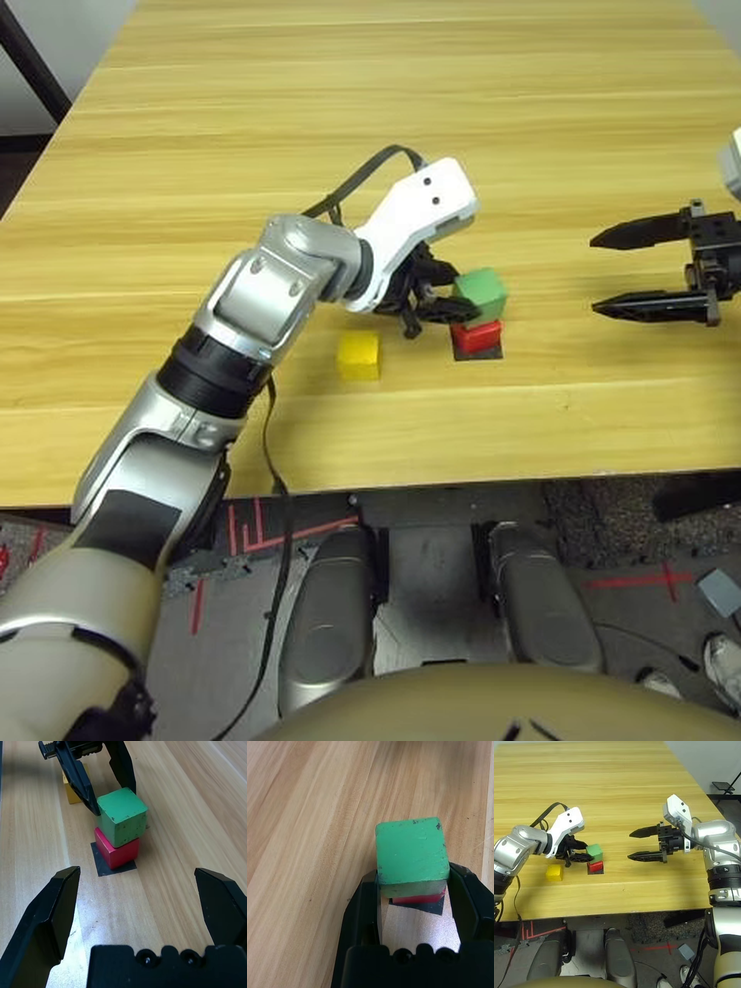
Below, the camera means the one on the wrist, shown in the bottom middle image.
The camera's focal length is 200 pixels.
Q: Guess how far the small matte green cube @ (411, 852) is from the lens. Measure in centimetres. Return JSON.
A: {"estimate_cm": 12}
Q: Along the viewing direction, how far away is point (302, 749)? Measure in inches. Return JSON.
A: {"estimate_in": 10}
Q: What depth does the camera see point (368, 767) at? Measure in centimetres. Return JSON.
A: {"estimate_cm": 24}
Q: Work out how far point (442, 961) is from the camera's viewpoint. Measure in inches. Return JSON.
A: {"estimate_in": 2}
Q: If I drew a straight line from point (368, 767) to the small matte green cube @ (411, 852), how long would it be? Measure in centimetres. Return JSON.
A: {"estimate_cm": 17}
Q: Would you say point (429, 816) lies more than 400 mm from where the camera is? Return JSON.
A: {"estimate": false}
